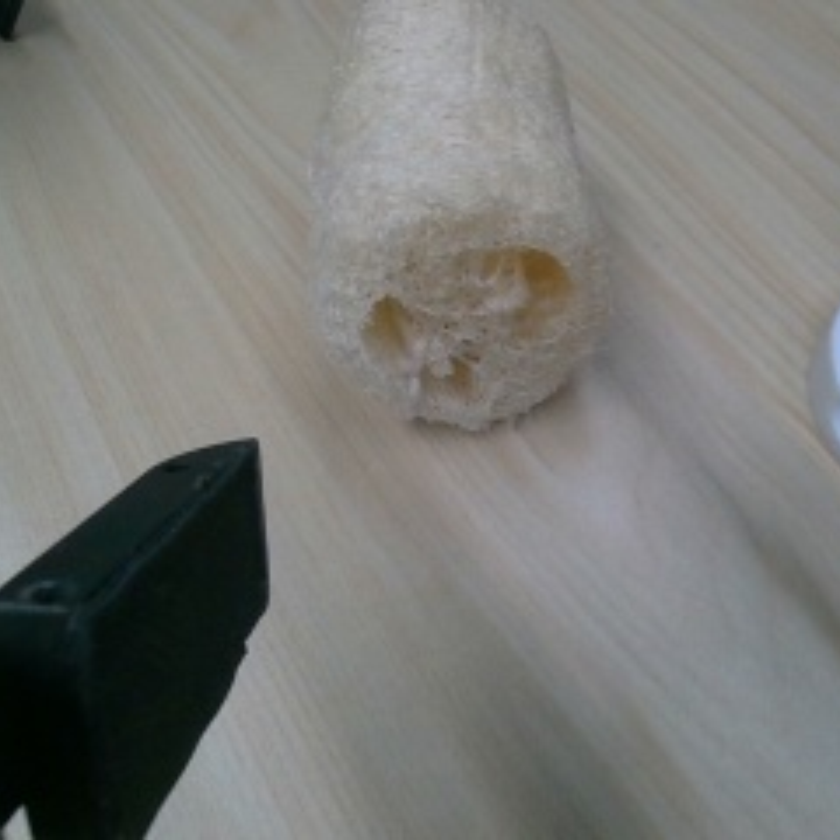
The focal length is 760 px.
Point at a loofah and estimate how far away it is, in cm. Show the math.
Location: (463, 288)
Opposite edges: (316, 215), (593, 215)
Span in the image = 593 − 316 = 277 px
True span ≈ 5.5 cm
Distance from the camera = focal length × true span / span in the image = 760 × 5.5 / 277 = 15.1 cm
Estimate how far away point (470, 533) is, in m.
0.17
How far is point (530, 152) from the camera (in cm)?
15.0
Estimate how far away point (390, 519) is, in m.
0.17
